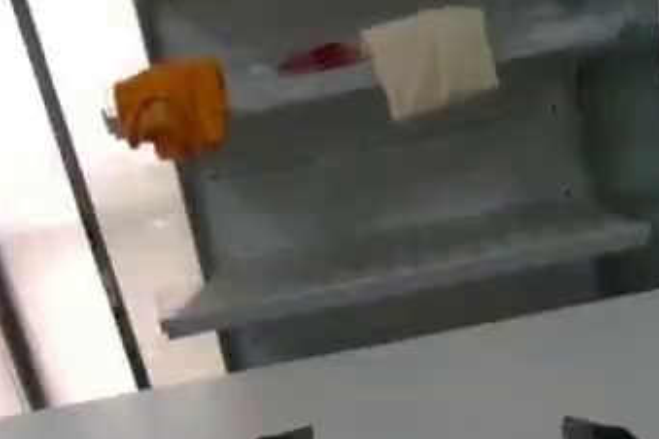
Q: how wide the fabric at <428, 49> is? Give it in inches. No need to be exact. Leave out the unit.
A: 8
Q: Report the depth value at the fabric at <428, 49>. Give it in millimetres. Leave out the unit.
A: 1065
